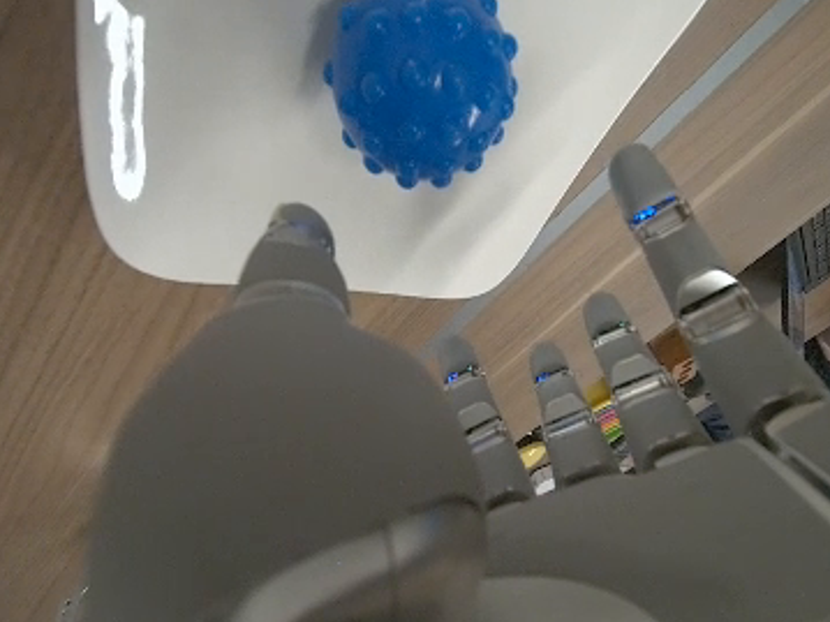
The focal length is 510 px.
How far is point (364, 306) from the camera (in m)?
0.30
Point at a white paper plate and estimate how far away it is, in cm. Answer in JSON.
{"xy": [197, 114], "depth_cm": 17.3}
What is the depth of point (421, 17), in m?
0.14
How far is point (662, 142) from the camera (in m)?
0.30
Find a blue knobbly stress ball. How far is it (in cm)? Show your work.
Location: (421, 70)
Endpoints: (338, 110), (502, 28)
Size in pixels = √((502 − 338)² + (110 − 28)²) = 183 px
Physical size ≈ 5.2 cm
Distance from the camera = focal length × physical size ÷ size in pixels = 510 × 5.2 ÷ 183 = 14.5 cm
